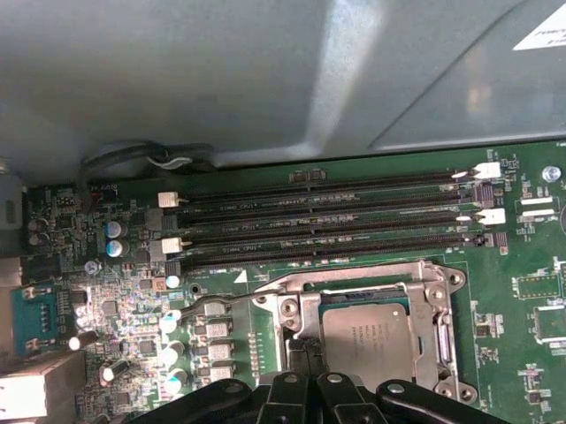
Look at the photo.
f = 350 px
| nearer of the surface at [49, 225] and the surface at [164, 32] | The surface at [164, 32]. |
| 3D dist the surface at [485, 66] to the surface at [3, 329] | 0.205 m. |
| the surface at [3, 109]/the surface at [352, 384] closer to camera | The surface at [3, 109]. |
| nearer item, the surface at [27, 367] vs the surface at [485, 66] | The surface at [485, 66]. |
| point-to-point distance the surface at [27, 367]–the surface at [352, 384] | 0.139 m. |
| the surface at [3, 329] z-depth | 0.154 m. |
